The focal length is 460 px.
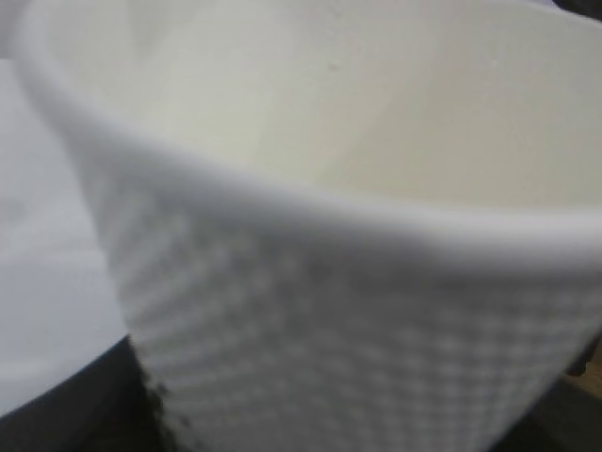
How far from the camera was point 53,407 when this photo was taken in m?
0.072

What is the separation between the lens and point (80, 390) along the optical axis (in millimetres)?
77

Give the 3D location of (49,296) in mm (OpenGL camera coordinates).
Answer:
(-131, -43, -239)

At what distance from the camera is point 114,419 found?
0.071m

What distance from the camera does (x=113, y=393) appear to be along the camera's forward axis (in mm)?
76

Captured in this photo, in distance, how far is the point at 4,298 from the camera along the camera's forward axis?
230mm

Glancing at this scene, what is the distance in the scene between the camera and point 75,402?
7.3 cm

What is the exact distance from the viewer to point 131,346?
9.3cm

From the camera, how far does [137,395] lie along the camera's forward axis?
0.260 feet

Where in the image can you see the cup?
[330, 282]
